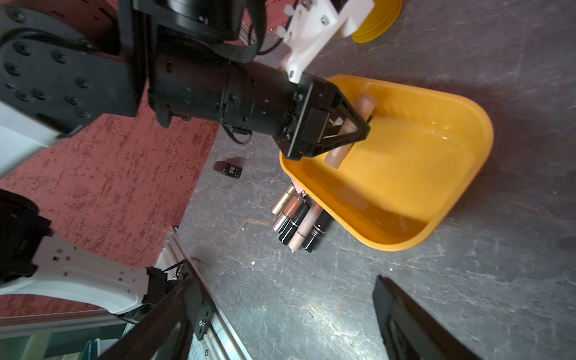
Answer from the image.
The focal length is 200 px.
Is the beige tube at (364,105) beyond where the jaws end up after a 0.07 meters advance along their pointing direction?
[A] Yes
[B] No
[A]
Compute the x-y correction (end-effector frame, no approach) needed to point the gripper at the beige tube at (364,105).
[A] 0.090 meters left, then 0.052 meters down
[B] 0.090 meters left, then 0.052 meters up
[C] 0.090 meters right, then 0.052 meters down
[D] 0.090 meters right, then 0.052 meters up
[D]
